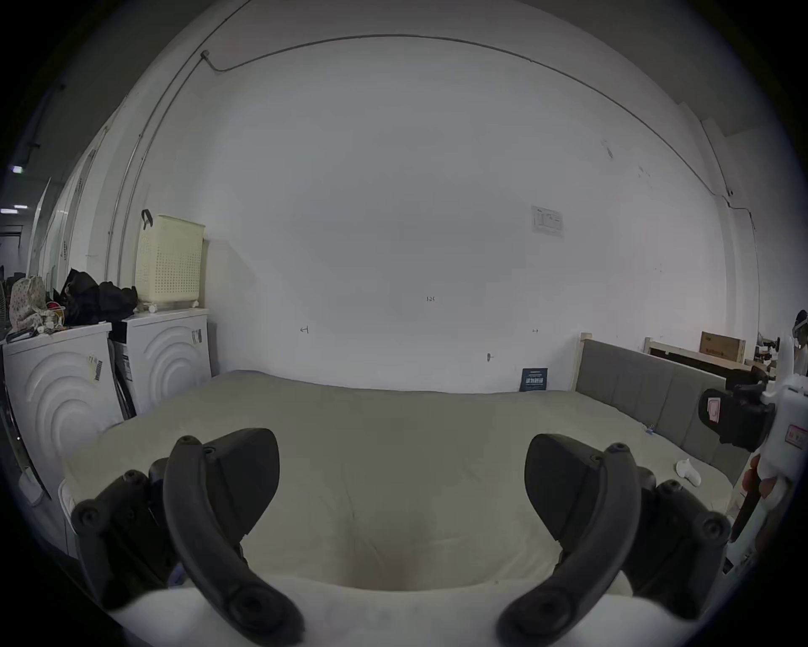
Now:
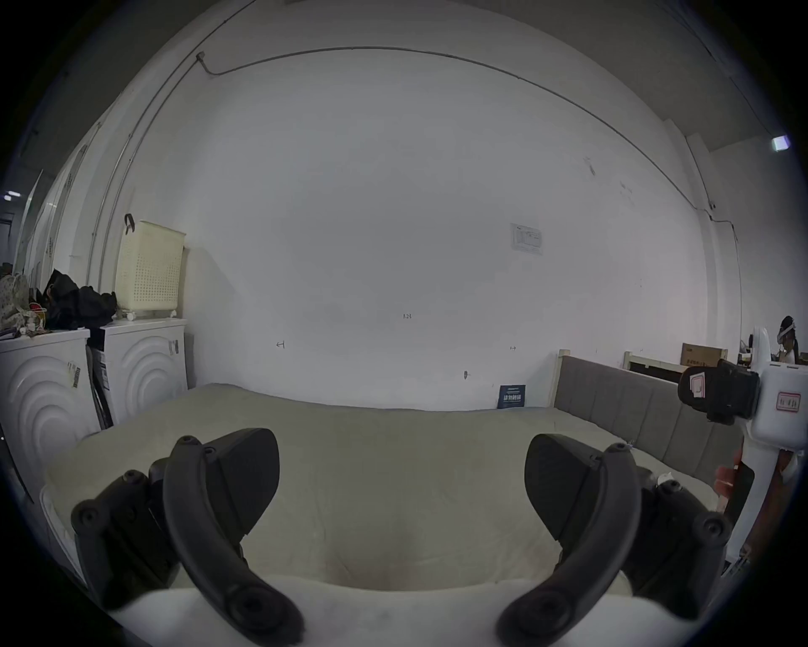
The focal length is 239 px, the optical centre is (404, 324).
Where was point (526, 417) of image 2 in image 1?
[547, 401]
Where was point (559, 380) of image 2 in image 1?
[581, 364]
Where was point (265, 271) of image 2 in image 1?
[287, 258]
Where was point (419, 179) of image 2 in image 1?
[438, 162]
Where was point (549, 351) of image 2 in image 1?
[571, 333]
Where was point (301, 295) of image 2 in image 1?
[324, 280]
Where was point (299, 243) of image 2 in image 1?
[320, 229]
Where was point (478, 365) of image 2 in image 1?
[501, 348]
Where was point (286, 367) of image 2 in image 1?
[310, 352]
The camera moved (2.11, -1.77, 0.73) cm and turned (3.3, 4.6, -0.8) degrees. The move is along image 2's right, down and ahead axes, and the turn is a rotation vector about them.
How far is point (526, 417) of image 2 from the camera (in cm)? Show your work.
Same point in image 1: (547, 401)
Lens distortion: too large to triangulate
Depth by eye ≈ 108.3 cm
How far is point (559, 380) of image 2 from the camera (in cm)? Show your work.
Same point in image 1: (581, 364)
Lens distortion: too large to triangulate
Depth by eye ≈ 119.8 cm
